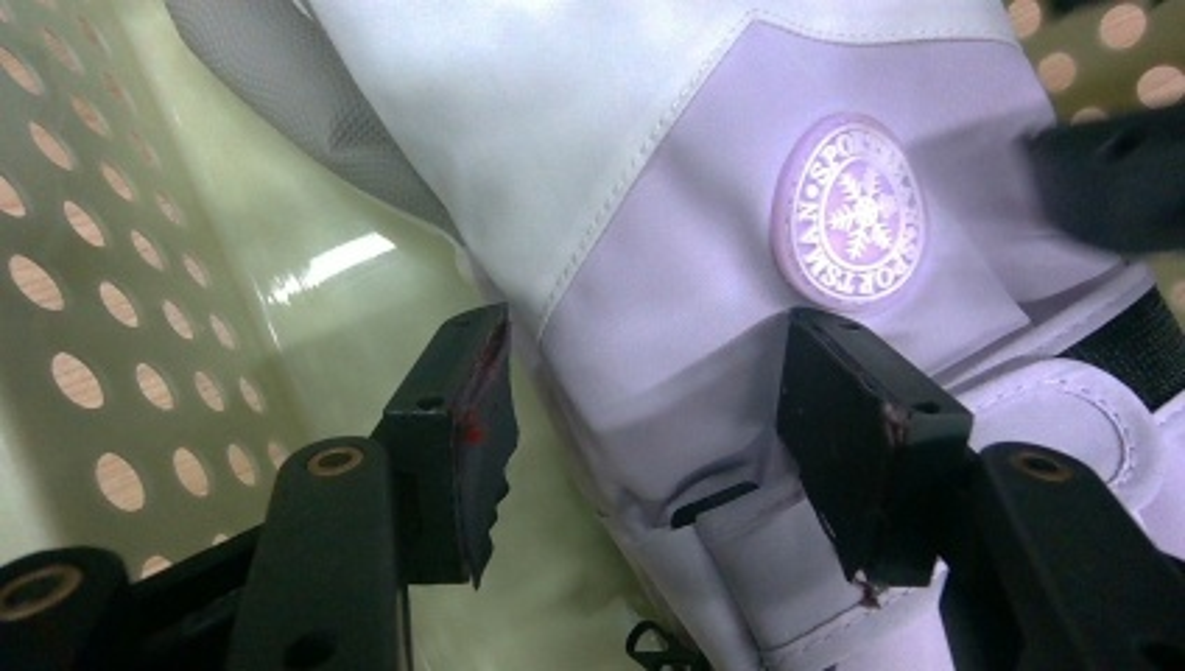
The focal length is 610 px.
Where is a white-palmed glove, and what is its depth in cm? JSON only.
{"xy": [705, 163], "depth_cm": 8.5}
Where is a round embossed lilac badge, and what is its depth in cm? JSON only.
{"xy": [851, 208], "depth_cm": 8.9}
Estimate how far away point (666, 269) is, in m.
0.08
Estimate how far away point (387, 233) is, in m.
0.15
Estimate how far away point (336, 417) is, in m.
0.14
